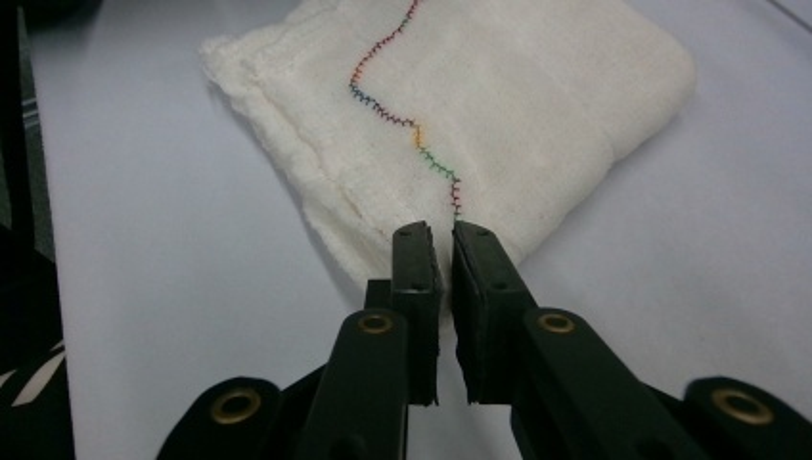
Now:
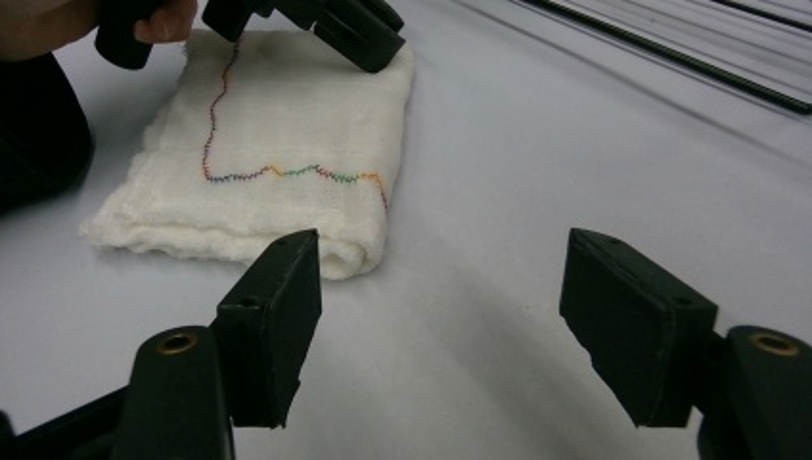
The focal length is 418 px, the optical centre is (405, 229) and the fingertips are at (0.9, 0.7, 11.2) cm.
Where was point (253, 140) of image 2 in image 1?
[425, 78]
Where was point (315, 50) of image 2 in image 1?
out of view
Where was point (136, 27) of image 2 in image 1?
out of view
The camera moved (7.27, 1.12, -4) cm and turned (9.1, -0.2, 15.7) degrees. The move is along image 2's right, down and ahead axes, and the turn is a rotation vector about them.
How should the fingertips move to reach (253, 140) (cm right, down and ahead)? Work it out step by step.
Match in image 1: (425, 78)
Lens distortion: small
Corrected for the turn = (425, 78) rotated by (-9.1, 0.2, -15.7) degrees = (395, 149)
Parallax in x = 395 - 253 = 142 px
Pixels from centre = 395 - 405 = -10 px
Depth = (focal length * move right - pixels from centre * move ahead) / parallax = (418 * 7.27 - (-10) * (-4)) / 142 = (3038.86 - 40) / 142 = 2998.86 / 142 = 21.1 cm
Right of the camera = (x - centre x) * depth / focal length = (253 - 405) * 21.1 / 418 = -7.7 cm
Down from the camera = (y - centre y) * depth / focal length = (140 - 229) * 21.1 / 418 = -4.5 cm
From the fingertips = (right, down, depth) - fingertips = (-7.7, -4.5, 21.1) - (0.9, 0.7, 11.2) = (-8.6, -5.2, 9.9) cm
Between the fingers? no
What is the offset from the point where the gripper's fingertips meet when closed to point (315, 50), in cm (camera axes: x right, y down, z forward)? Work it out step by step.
Match in image 1: out of view, so can't triangulate
Estimated depth: about 22.7 cm
Right of the camera = (x - centre x) * depth / focal length = (315 - 405) * 22.7 / 418 = -4.9 cm
Down from the camera = (y - centre y) * depth / focal length = (50 - 229) * 22.7 / 418 = -9.7 cm
From the fingertips = (right, down, depth) - fingertips = (-4.9, -9.7, 22.7) - (0.9, 0.7, 11.2) = (-5.8, -10.4, 11.5) cm
Between the fingers? no
